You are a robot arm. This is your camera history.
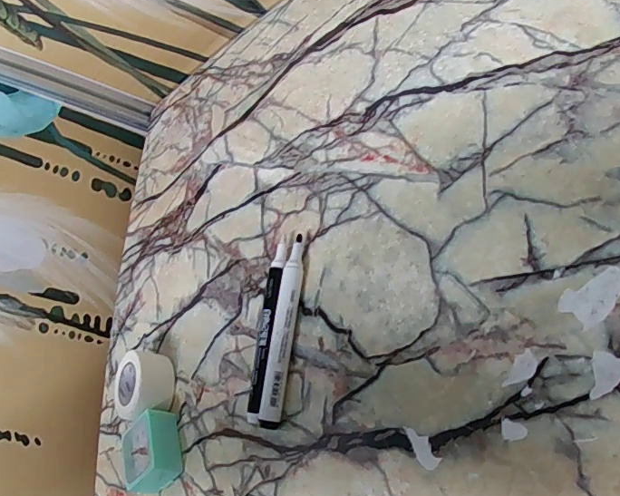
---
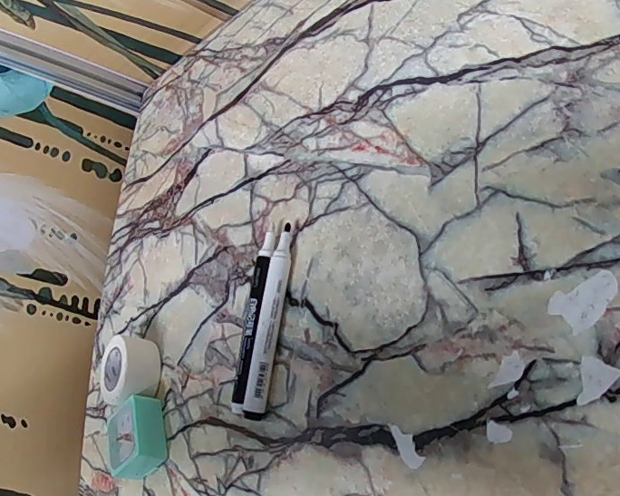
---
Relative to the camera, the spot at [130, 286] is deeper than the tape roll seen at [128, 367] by 11.8 cm.
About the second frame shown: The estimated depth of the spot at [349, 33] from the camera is 46.0 cm.
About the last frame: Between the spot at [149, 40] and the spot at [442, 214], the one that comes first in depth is the spot at [442, 214].
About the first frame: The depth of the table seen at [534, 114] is 31.3 cm.
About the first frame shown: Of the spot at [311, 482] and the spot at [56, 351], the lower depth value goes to the spot at [311, 482].
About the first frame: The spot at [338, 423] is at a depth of 36.4 cm.
